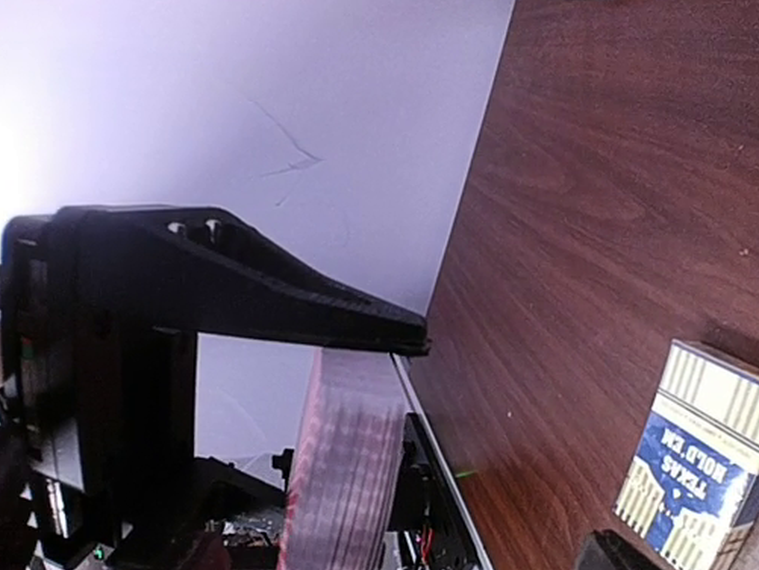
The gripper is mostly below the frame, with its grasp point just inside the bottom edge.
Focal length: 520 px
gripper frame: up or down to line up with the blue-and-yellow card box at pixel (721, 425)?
down
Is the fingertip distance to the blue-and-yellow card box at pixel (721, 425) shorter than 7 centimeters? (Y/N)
N
